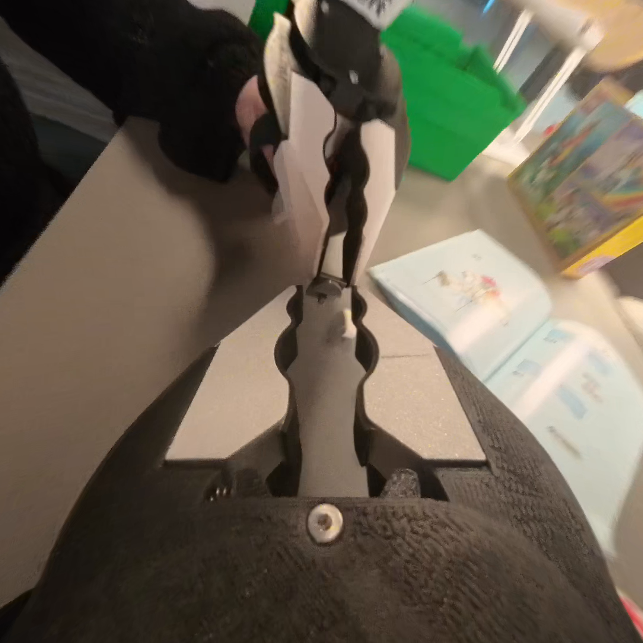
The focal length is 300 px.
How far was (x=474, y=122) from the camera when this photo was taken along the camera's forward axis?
12.54 inches

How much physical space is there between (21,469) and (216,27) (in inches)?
11.35

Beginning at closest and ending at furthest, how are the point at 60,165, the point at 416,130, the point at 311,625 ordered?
1. the point at 311,625
2. the point at 416,130
3. the point at 60,165

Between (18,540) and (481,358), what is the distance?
0.26 m

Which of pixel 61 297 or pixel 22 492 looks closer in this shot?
pixel 22 492

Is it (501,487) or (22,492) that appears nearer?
(501,487)

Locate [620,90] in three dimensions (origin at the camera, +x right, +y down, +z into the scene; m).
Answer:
(1.277, -0.990, 1.223)

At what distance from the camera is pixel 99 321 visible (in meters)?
0.16

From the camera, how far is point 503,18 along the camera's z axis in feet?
6.85

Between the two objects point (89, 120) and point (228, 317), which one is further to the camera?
point (89, 120)

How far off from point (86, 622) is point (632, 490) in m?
0.35

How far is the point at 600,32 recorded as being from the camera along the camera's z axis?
0.37m

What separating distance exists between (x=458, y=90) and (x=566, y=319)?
26.6 cm

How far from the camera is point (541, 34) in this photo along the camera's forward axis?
197.2 cm

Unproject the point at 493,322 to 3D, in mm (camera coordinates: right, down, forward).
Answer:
(142, 0, 244)

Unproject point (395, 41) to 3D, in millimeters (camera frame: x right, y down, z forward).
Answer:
(67, -254, 263)

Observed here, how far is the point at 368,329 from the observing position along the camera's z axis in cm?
10.3

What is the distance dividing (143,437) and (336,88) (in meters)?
0.19

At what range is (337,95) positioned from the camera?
165 millimetres

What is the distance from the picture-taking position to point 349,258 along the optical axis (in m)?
0.15

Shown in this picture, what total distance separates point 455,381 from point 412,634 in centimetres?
5.5

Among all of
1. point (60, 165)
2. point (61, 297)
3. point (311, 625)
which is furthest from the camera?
point (60, 165)

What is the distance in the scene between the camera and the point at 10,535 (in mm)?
115
